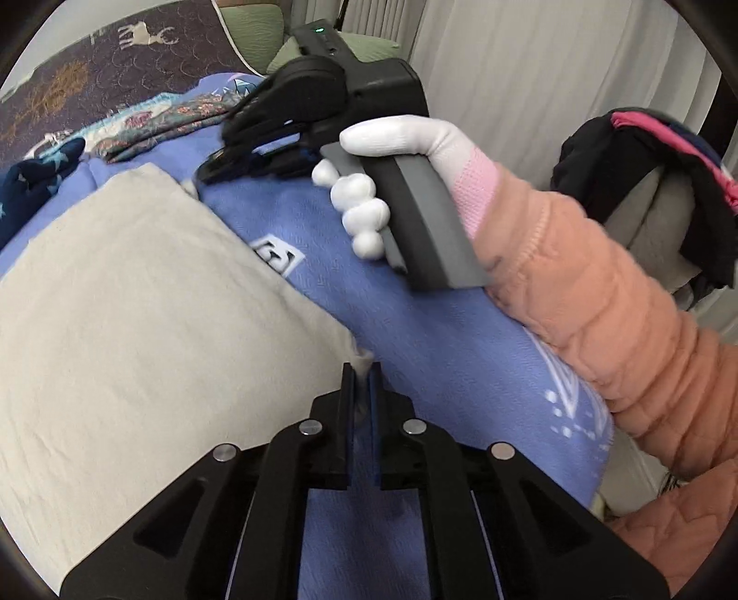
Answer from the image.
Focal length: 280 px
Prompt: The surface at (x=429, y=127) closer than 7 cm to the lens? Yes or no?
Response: No

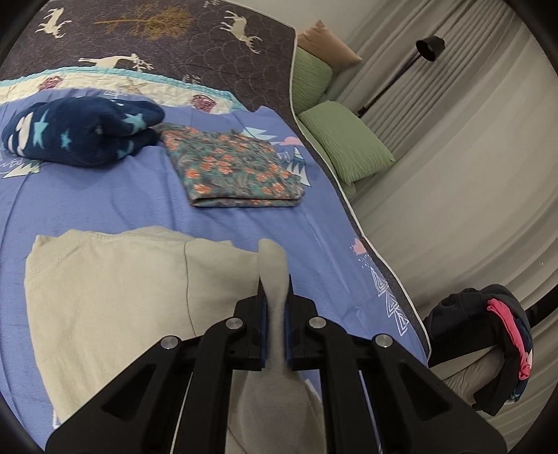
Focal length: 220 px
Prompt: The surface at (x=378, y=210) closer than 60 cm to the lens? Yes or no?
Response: No

